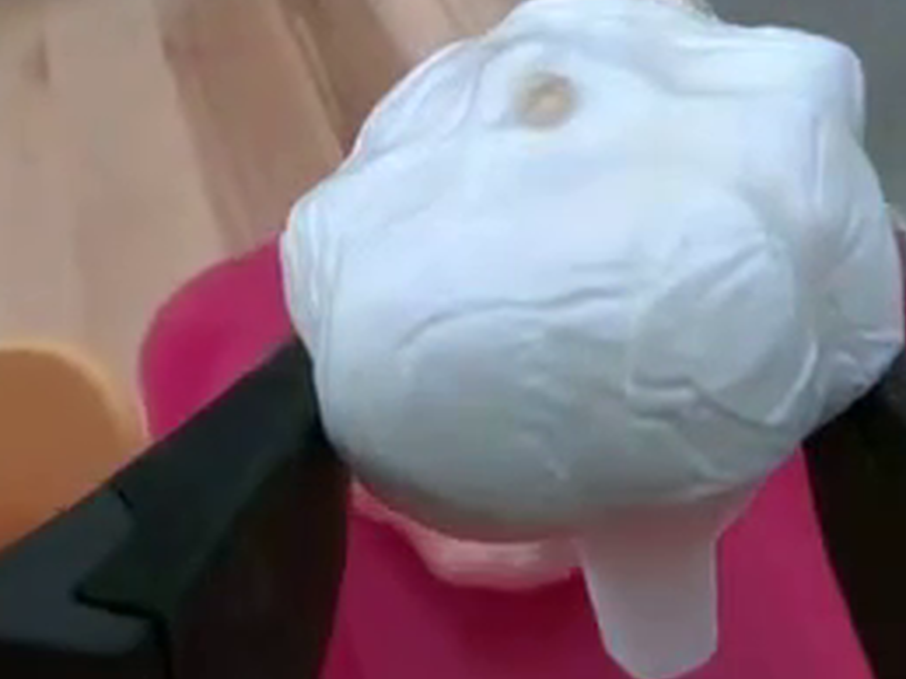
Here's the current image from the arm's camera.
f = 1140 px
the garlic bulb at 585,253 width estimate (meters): 0.047
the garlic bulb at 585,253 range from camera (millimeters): 85
